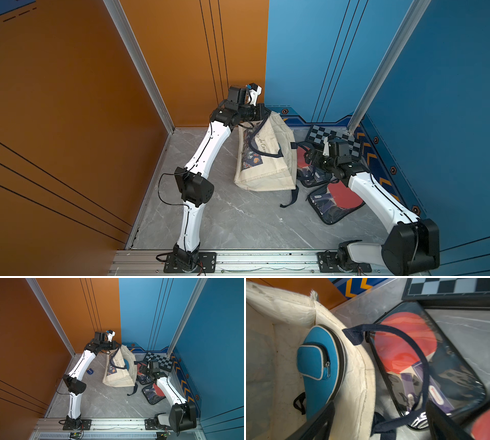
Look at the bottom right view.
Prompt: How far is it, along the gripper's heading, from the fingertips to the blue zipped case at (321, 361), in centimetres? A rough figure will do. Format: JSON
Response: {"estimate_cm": 13}

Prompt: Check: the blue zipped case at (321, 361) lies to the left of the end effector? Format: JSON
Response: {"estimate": true}

